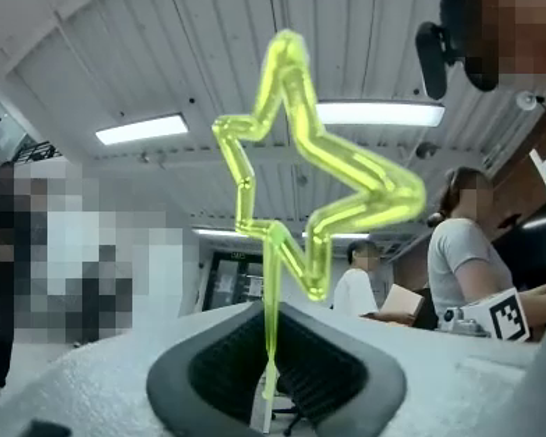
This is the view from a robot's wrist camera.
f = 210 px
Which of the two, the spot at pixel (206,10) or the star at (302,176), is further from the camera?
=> the star at (302,176)
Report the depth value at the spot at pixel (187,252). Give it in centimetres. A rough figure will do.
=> about 467 centimetres
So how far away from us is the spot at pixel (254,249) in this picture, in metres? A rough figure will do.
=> about 4.86 metres
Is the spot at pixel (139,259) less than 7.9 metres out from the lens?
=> yes
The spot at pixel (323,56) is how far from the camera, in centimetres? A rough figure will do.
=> about 145 centimetres
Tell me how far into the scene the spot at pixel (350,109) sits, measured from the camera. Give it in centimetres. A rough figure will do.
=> about 145 centimetres
